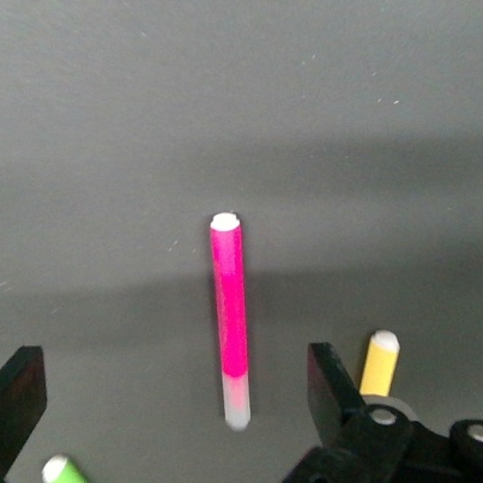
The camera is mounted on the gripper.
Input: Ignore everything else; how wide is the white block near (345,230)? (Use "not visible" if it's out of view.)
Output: not visible
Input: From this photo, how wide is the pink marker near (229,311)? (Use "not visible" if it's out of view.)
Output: 0.6 inches
